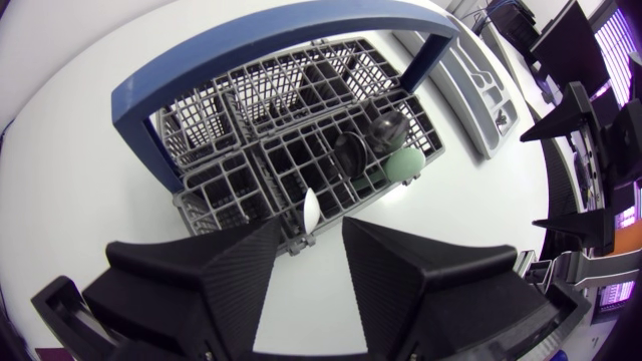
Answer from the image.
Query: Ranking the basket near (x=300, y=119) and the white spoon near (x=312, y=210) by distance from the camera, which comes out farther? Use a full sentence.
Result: Between the white spoon near (x=312, y=210) and the basket near (x=300, y=119), the one that lies farther from the camera is the basket.
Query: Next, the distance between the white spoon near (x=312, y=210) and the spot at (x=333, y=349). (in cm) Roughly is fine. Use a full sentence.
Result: The distance of the white spoon near (x=312, y=210) from the spot at (x=333, y=349) is about 22 cm.
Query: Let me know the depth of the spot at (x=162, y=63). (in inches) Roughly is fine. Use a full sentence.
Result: The distance from the camera to the spot at (x=162, y=63) is 2 in.
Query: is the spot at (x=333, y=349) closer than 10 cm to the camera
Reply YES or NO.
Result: NO
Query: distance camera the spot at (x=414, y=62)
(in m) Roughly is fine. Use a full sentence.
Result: The spot at (x=414, y=62) appears at a camera distance of 0.17 m.
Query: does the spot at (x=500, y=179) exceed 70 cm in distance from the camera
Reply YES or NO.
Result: NO
